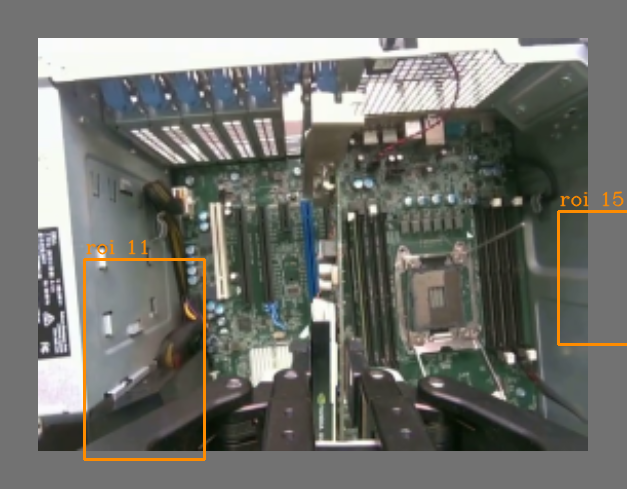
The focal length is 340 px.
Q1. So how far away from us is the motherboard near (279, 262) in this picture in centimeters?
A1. About 31.3 centimeters

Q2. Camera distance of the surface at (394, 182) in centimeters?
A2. About 31.9 centimeters

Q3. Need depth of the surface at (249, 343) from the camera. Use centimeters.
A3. About 31.1 centimeters

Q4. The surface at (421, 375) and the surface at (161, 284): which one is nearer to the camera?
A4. The surface at (161, 284)

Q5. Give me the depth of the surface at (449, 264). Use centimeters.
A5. About 31.9 centimeters

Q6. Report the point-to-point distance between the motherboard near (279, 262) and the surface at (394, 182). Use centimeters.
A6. About 13.2 centimeters

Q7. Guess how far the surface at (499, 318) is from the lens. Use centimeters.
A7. About 31.8 centimeters

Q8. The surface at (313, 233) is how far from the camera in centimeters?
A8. About 31.2 centimeters

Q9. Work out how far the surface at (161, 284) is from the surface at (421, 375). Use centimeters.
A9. About 24.6 centimeters

